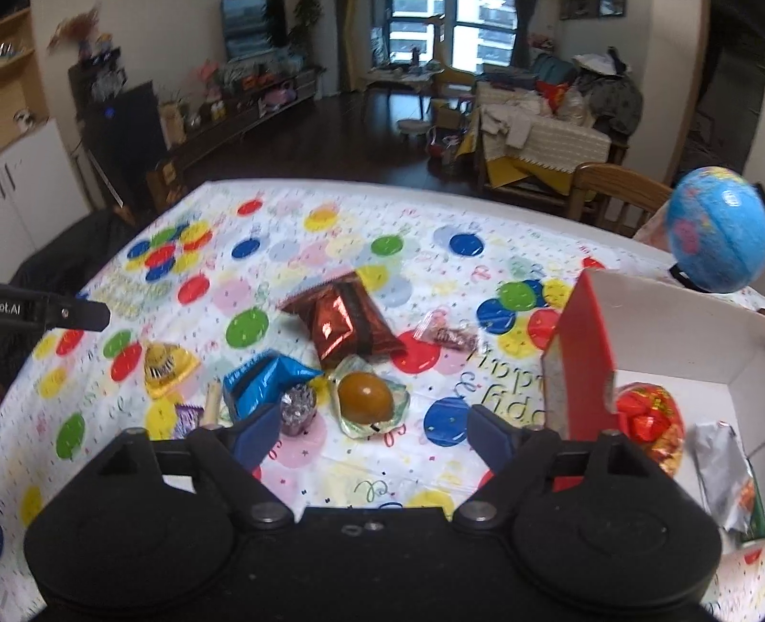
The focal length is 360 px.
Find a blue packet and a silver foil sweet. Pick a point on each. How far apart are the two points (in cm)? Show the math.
Blue packet: pixel (261, 378), depth ≈ 25.3 cm
Silver foil sweet: pixel (298, 407), depth ≈ 25.4 cm
Gap in the image plane ≈ 3.5 cm
Depth gap = 25.4 - 25.3 = 0.1 cm
Distance = √(gap in the image plane² + depth gap²) = √(3.5² + 0.1²) = 3.5 cm
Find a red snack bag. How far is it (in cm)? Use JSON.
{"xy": [650, 424], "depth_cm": 18.0}
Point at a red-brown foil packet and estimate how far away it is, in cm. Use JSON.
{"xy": [342, 321], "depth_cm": 29.1}
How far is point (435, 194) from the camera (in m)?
0.518
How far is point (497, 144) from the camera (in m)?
1.615
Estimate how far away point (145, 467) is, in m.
0.064
